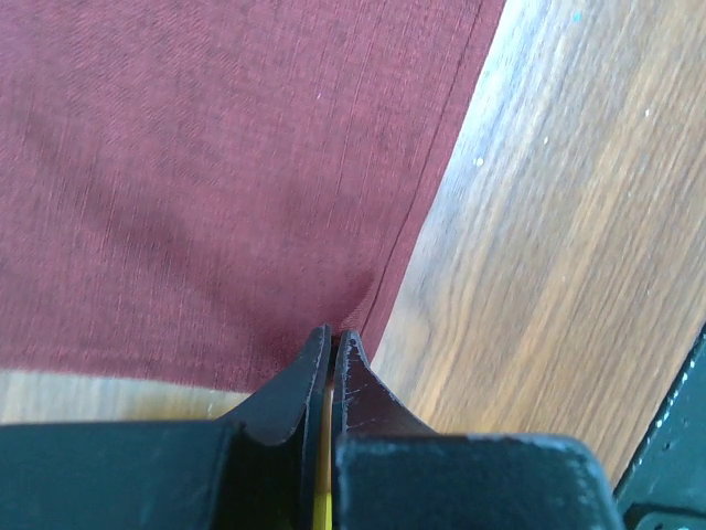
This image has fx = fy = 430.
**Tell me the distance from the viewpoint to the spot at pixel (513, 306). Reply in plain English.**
About 203 mm from the camera.

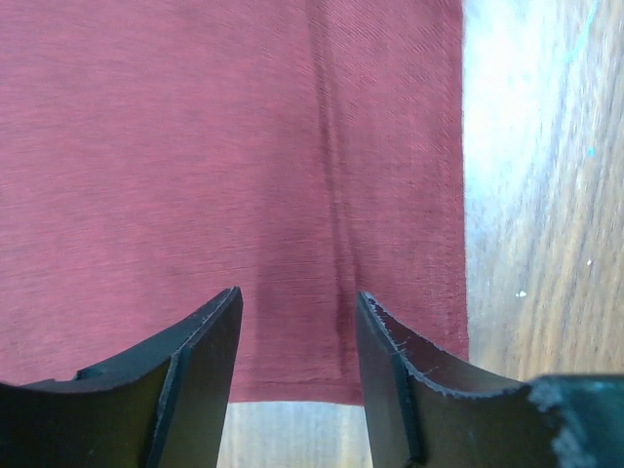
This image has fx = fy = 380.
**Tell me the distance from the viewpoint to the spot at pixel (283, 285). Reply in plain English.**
About 179 mm from the camera.

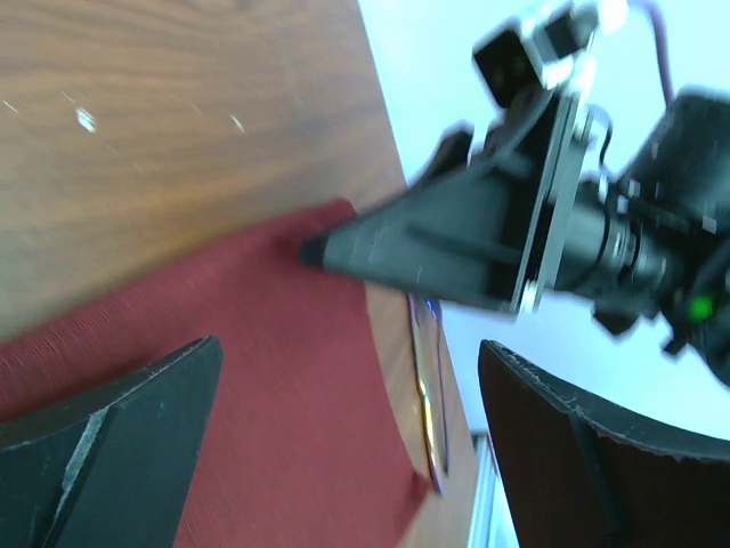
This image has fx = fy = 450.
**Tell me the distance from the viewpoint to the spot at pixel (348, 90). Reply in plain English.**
About 377 mm from the camera.

